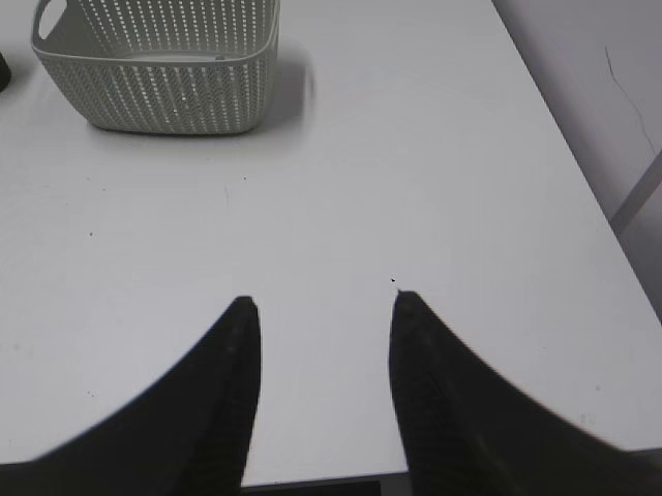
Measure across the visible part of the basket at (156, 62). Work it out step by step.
Physical size ≈ 18.8 cm
Opposite edges: (44, 67), (273, 67)
Apparent size = 273 - 44 = 229 px
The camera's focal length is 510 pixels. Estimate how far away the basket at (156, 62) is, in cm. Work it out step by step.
Depth = focal length · physical size / apparent size = 510 · 18.8 / 229 = 41.9 cm
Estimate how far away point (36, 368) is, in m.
0.34
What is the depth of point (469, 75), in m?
0.54
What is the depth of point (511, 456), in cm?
6.2
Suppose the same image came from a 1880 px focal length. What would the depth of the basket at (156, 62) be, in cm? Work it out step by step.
Depth = focal length · physical size / apparent size = 1880 · 18.8 / 229 = 154.3 cm
